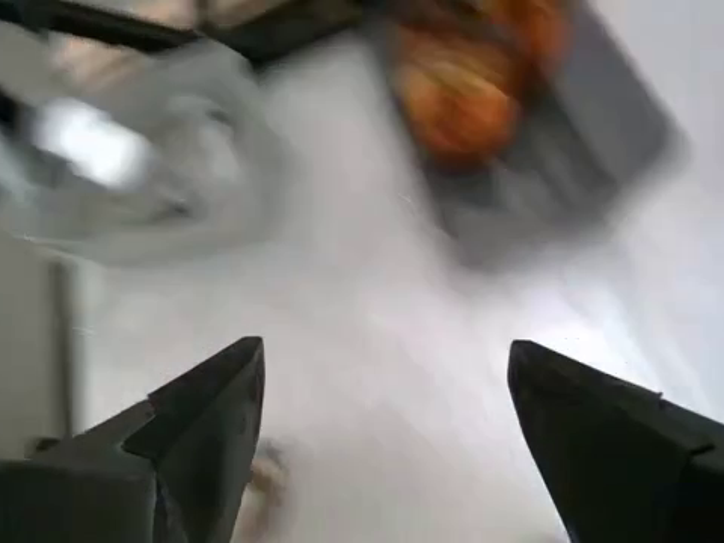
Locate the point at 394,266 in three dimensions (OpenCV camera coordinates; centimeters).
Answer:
(2.4, -0.4, 37.1)

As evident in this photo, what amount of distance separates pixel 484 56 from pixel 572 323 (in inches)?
7.02

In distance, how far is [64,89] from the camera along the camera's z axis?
50.7cm

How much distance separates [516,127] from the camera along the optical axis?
14.98 inches

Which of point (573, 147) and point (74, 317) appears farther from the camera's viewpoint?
point (74, 317)

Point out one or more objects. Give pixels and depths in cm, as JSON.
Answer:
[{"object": "grey tray", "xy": [564, 104], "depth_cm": 36.5}]

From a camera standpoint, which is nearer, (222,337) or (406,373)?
(406,373)

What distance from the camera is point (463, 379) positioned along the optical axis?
33.2 cm

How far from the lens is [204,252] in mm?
413

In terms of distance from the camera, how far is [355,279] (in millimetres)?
375

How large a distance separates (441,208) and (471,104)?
8.7cm

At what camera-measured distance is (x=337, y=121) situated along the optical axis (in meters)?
0.426

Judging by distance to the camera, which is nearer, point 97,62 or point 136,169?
point 136,169

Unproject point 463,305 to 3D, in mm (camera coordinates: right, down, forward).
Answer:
(72, 24, 349)

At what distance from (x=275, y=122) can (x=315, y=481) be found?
0.305 metres

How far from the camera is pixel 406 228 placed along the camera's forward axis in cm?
37.8

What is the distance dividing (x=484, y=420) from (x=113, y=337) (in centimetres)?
31.0

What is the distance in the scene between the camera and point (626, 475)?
0.070 m
